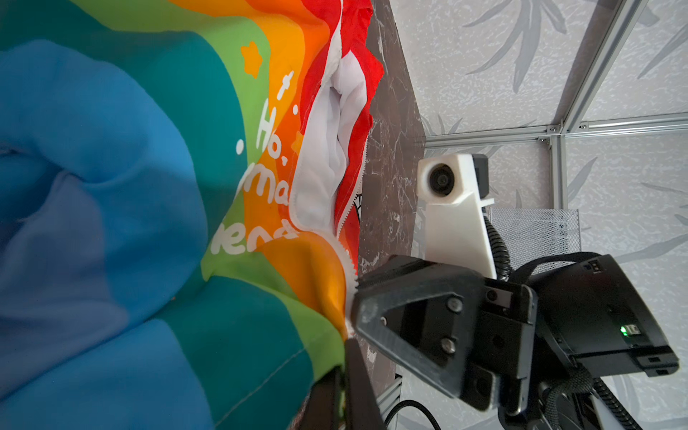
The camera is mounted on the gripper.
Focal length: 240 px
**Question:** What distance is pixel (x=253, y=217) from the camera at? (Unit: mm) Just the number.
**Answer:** 175

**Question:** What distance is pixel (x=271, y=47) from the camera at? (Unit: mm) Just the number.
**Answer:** 131

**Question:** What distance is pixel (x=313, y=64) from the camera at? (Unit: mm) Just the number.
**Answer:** 189

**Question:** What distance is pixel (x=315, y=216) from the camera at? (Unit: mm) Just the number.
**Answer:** 262

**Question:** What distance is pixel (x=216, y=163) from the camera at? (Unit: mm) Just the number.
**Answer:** 111

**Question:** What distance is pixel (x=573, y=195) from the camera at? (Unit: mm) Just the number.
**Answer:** 659

